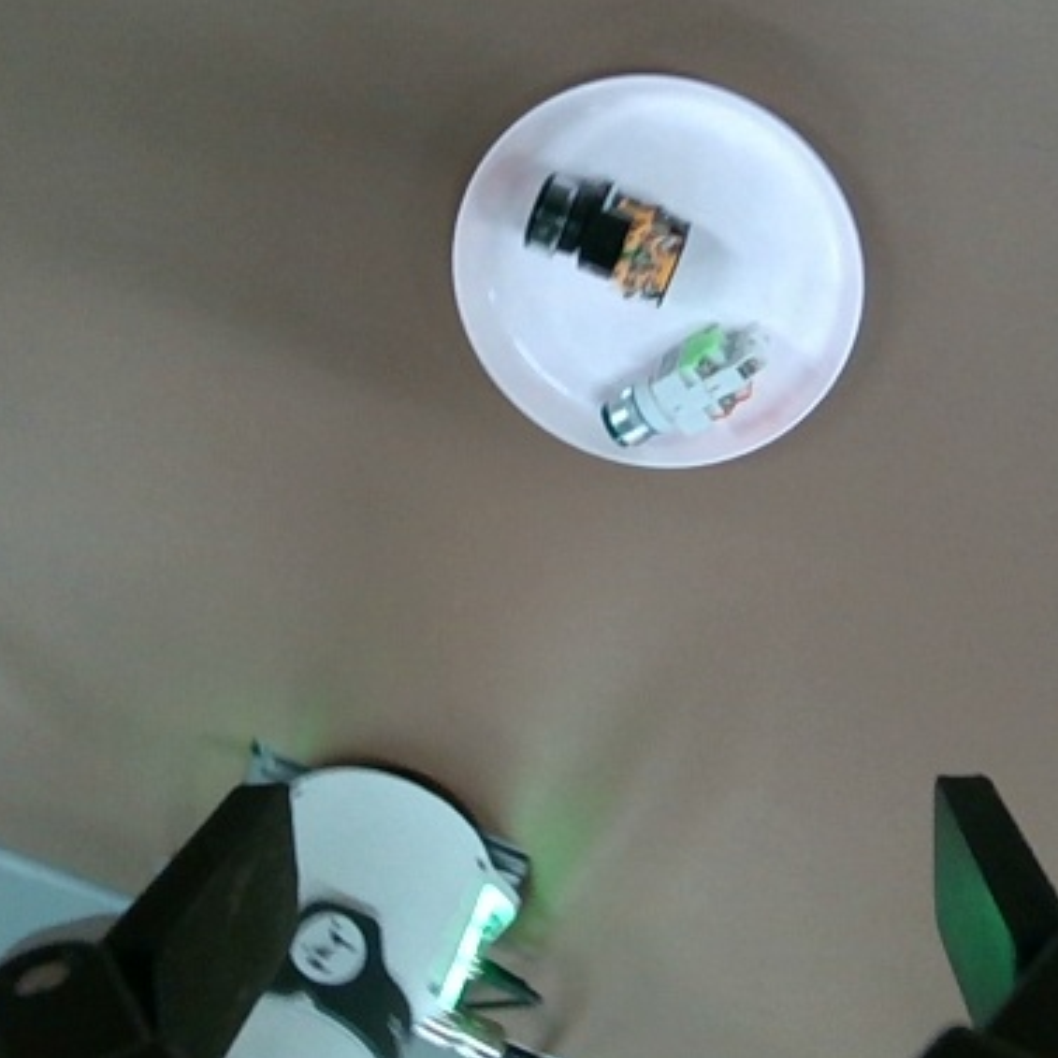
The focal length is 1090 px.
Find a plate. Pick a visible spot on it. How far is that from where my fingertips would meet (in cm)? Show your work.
Where the fingertips would meet: pixel (614, 798), depth ~ 16.4 cm
Plate: pixel (770, 259), depth ~ 48.5 cm
Forward = object depth - fingertip depth = 48.5 - 16.4 = 32.1 cm
Right of the fingertips ~ 4.8 cm
Down from the fingertips ~ -12.3 cm
Distance = sqrt(forward**2 + right**2 + down**2) = sqrt(32.1**2 + 4.8**2 + (-12.3)**2) = 34.7 cm
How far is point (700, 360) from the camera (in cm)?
48.7
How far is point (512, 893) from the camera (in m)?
0.697
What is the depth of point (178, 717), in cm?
67.4
